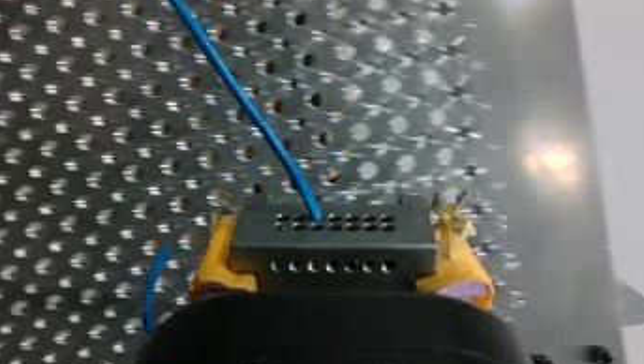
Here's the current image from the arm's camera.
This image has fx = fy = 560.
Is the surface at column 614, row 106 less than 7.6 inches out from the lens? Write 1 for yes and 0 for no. 0
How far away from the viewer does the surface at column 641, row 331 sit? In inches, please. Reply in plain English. The distance from the camera to the surface at column 641, row 331 comes out to 12.0 inches.
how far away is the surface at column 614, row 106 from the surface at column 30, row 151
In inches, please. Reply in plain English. The actual distance between the surface at column 30, row 151 and the surface at column 614, row 106 is close to 12.1 inches.
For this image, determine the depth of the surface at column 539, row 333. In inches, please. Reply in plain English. From the viewpoint of this photo, the surface at column 539, row 333 is 11.6 inches away.
